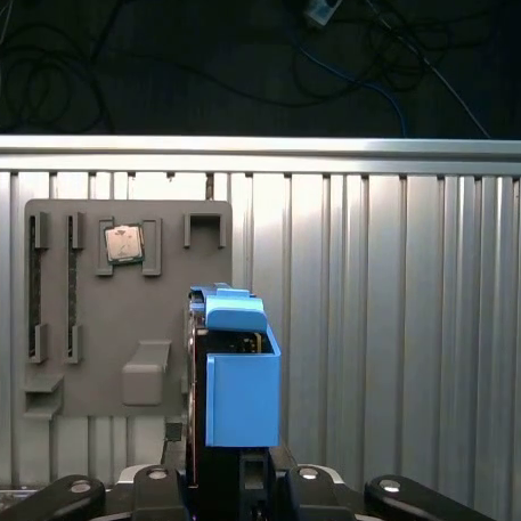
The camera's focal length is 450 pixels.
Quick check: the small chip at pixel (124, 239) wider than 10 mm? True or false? True.
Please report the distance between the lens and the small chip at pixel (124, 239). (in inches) 17.3 in.
